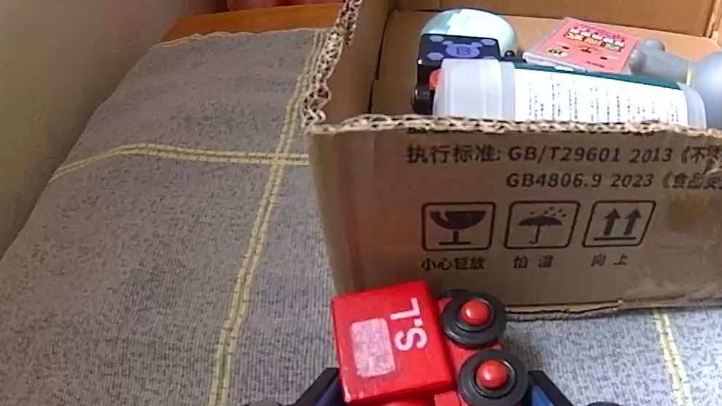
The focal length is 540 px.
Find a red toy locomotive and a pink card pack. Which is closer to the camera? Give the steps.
Red toy locomotive: at (424, 372), depth ≈ 13.6 cm
Pink card pack: at (583, 42), depth ≈ 28.6 cm
Comparison: 13.6 < 28.6
Closer to the camera: red toy locomotive
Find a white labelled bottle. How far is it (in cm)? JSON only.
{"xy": [569, 101], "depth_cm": 14.7}
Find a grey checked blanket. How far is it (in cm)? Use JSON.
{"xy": [151, 230], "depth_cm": 20.6}
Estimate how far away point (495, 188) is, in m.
0.143
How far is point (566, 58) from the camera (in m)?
0.263
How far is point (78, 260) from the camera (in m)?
0.191
